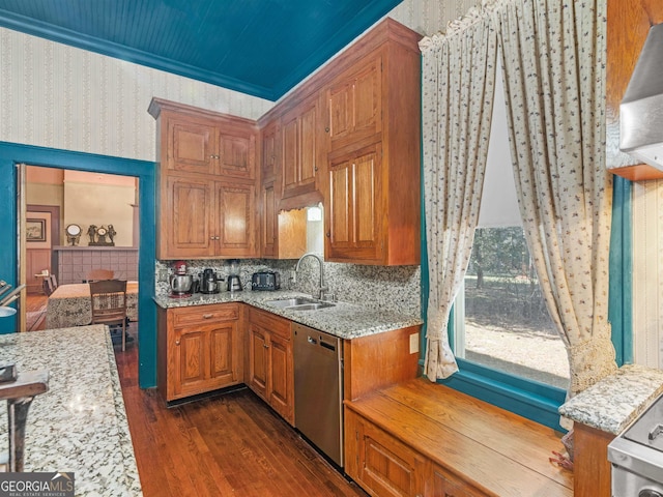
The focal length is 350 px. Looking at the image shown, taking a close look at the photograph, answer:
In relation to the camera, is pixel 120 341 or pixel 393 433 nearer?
pixel 393 433

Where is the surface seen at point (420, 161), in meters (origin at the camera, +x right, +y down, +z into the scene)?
(0.58, -0.57, 2.29)

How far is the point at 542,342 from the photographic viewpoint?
178 centimetres

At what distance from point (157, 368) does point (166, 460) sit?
1.30m

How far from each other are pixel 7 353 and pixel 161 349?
1810 mm

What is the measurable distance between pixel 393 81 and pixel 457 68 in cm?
37

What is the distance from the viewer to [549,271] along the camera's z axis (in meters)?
1.60

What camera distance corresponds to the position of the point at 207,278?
3648 millimetres

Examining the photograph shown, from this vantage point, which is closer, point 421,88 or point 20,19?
point 421,88

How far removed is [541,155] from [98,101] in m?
3.69

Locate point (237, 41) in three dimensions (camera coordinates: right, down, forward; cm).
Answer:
(-85, -187, 319)

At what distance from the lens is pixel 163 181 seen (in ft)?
10.8

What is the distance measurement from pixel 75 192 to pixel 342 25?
816 centimetres

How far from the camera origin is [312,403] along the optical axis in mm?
2338

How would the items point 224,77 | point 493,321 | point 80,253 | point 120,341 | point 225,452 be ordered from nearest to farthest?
point 493,321 < point 225,452 < point 224,77 < point 120,341 < point 80,253

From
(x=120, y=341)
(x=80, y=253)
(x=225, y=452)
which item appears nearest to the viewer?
(x=225, y=452)

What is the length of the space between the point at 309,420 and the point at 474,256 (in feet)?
4.99

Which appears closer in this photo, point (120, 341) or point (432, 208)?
point (432, 208)

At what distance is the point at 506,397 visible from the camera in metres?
1.84

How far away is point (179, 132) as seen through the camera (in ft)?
11.0

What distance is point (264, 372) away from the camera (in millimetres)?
2984

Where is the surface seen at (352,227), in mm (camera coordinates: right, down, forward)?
(146, -146, 2428)

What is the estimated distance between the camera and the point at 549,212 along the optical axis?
5.16 ft
